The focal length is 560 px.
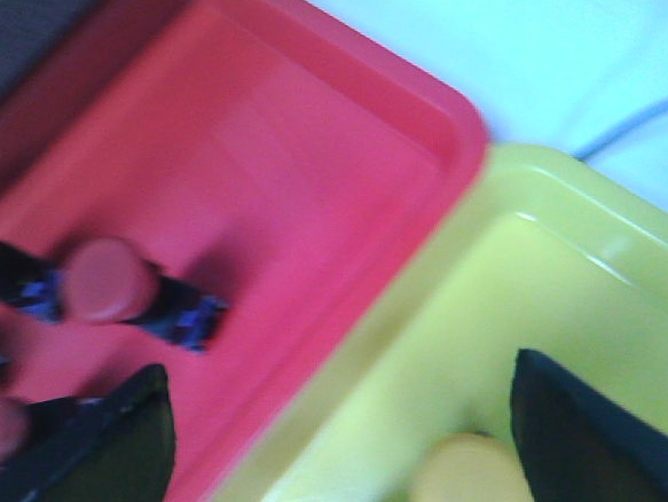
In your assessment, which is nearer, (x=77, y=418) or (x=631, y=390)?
(x=77, y=418)

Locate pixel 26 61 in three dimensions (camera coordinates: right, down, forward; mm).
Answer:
(-168, -104, 311)

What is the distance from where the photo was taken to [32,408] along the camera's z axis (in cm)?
24.4

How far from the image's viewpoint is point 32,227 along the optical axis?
1.123 feet

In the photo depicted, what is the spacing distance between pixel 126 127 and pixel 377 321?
20.8 cm

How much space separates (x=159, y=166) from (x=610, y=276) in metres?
0.250

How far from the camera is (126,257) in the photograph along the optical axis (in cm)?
22.9

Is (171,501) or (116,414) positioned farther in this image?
(171,501)

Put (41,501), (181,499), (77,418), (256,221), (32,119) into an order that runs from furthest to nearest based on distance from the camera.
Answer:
(32,119)
(256,221)
(181,499)
(77,418)
(41,501)

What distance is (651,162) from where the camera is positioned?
0.894 feet

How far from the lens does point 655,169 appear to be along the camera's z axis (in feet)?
0.889

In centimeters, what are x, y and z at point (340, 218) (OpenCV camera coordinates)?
(0.4, -1.7, 29.8)

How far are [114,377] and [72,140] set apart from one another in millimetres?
156

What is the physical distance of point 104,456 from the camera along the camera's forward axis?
0.085 metres

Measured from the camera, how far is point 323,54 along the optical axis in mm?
315

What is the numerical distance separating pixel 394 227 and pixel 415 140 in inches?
2.06

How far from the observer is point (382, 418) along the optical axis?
26.1 cm

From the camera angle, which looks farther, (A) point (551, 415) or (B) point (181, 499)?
(B) point (181, 499)

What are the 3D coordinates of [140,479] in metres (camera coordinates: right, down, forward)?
(-0.033, 0.039, 0.097)

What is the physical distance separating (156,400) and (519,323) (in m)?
0.196

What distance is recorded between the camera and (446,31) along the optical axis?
0.327 m

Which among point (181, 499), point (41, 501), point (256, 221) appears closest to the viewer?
point (41, 501)

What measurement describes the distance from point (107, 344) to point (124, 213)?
0.077m
